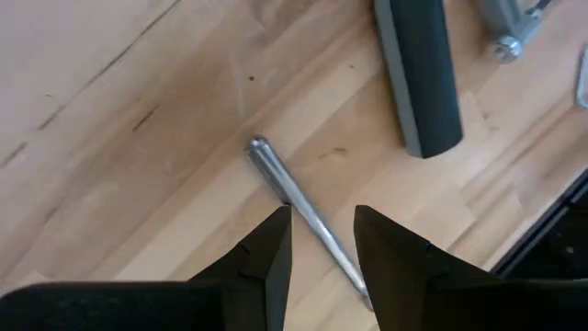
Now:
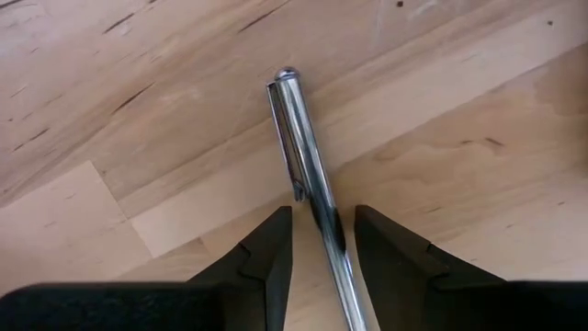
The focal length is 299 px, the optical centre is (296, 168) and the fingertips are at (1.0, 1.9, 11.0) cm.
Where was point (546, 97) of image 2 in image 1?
[363, 111]
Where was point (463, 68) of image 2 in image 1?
[308, 108]
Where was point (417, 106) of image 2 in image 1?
[286, 142]
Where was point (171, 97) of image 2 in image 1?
[92, 195]
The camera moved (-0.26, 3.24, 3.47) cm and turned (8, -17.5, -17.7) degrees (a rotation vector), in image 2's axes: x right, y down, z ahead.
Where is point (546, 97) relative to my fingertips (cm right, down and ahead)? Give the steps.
Match in image 1: (363, 111)
Lens distortion: small
With the camera's turn undone = (363, 111) rotated by (-8, 17.5, 17.7) degrees = (477, 189)
Parallax in y = 189 - 97 = 92 px
Pixels from centre = 189 - 168 = 21 px
Depth = (focal length × move down - pixels from centre × move ahead) / parallax = (299 × 3.24 - 21 × 3.47) / 92 = (968.76 - 72.87) / 92 = 895.89 / 92 = 9.7 cm
Right of the camera ≈ 8.3 cm
Down from the camera ≈ -2.4 cm
Offset = (right, down, depth) - fingertips = (8.3, -2.4, 9.7) - (1.0, 1.9, 11.0) = (7.3, -4.3, -1.3) cm
Between the fingers? no
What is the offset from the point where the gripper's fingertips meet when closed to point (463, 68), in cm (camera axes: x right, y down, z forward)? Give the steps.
Match in image 1: (308, 108)
Lens distortion: small
With the camera's turn undone = (308, 108) rotated by (-8, 17.5, 17.7) degrees = (414, 169)
Parallax in y = 169 - 68 = 101 px
Pixels from centre = 169 - 168 = 1 px
Depth = (focal length × move down - pixels from centre × move ahead) / parallax = (299 × 3.24 - 1 × 3.47) / 101 = (968.76 - 3.47) / 101 = 965.29 / 101 = 9.6 cm
Right of the camera = (x - centre x) × depth / focal length = (463 - 296) × 9.6 / 299 = 5.4 cm
Down from the camera = (y - centre y) × depth / focal length = (68 - 168) × 9.6 / 299 = -3.2 cm
Offset = (right, down, depth) - fingertips = (5.4, -3.2, 9.6) - (1.0, 1.9, 11.0) = (4.4, -5.1, -1.4) cm
Between the fingers? no
